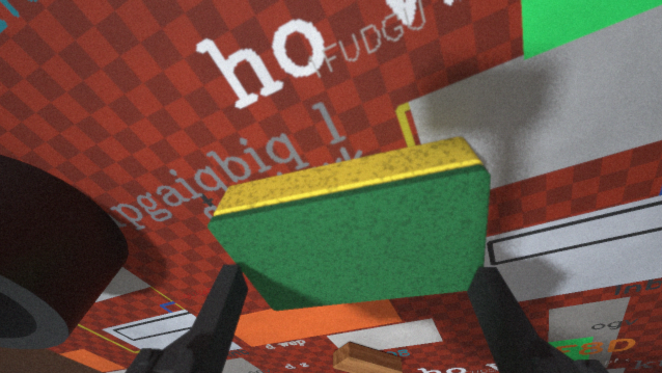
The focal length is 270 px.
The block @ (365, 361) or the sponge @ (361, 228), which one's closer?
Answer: The sponge.
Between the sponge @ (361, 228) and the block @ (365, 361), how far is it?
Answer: Roughly 179 mm.
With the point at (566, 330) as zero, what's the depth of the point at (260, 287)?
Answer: Roughly -68 mm.
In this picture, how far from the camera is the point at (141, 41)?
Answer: Roughly 98 mm.
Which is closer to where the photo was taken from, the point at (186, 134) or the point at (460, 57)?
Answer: The point at (460, 57).
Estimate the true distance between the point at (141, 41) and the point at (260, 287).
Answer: Roughly 118 mm.
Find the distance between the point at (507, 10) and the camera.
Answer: Roughly 88 mm.
